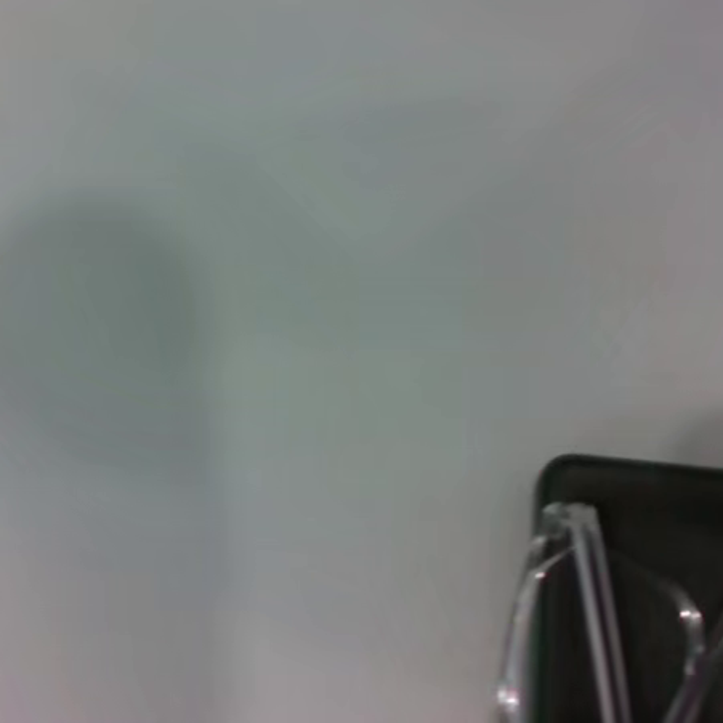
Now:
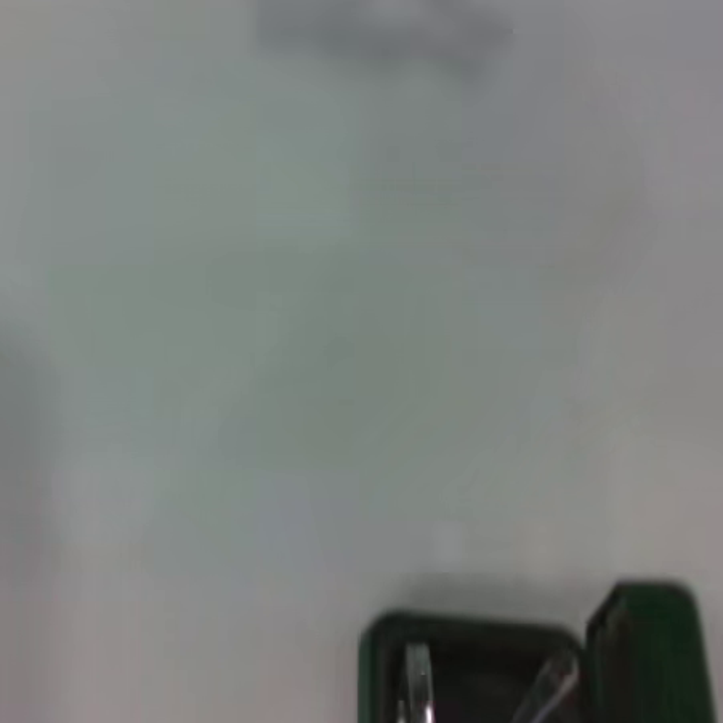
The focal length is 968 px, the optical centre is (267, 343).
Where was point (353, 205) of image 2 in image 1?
[518, 57]
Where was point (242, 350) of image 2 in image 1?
[404, 234]
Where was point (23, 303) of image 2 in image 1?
[178, 211]
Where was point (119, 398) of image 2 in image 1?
[279, 297]
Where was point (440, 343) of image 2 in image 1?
[629, 201]
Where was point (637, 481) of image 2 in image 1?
out of view
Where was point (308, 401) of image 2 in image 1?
[479, 281]
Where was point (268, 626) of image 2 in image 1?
[449, 517]
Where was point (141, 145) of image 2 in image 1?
[282, 27]
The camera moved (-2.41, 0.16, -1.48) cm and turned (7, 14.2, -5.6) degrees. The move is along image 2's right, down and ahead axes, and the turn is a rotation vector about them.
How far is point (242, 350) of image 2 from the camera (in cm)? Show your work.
Match in image 1: (404, 234)
Lens distortion: small
Without the rotation = (404, 234) rotated by (-7, -14.2, 5.6) degrees = (167, 355)
Disparity in x = 167 − 242 = -75 px
Pixels from centre = 167 − 267 = -100 px
Depth = (focal length × move right − pixels from centre × move ahead) ÷ disparity = (968 × (-2.41) − (-100) × (-1.48)) ÷ (-75) = (-2332.88 − 148) ÷ (-75) = -2480.88 ÷ (-75) = 33.1 cm
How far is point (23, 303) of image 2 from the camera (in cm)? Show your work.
Match in image 1: (178, 211)
Lens distortion: small
Without the rotation = (178, 211) rotated by (-7, -14.2, 5.6) degrees = (-64, 306)
Disparity in x = -64 − 23 = -87 px
Pixels from centre = -64 − 267 = -331 px
Depth = (focal length × move right − pixels from centre × move ahead) ÷ disparity = (968 × (-2.41) − (-331) × (-1.48)) ÷ (-87) = (-2332.88 − 489.88) ÷ (-87) = -2822.76 ÷ (-87) = 32.4 cm
